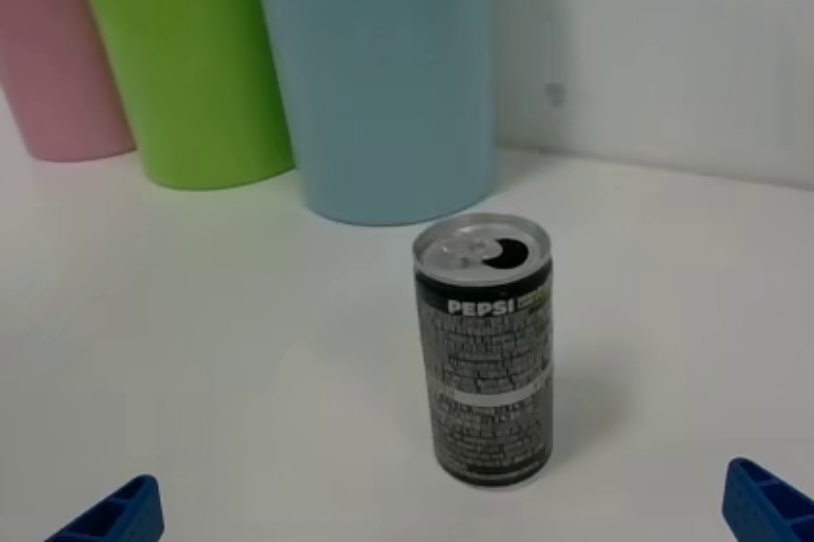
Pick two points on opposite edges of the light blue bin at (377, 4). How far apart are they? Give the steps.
Physical size ≈ 14.0 cm
Opposite edges: (274, 48), (488, 32)
Size in the image = √((488 − 274)² + (48 − 32)²) = 215 px
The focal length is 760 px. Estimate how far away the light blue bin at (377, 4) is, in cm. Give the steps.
Distance = focal length × physical size ÷ size in the image = 760 × 14.0 ÷ 215 = 49.5 cm
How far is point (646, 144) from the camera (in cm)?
57.3
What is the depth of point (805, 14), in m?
0.48
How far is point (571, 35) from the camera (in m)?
0.56
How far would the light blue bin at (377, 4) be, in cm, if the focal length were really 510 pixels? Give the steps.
Distance = focal length × physical size ÷ size in the image = 510 × 14.0 ÷ 215 = 33.2 cm
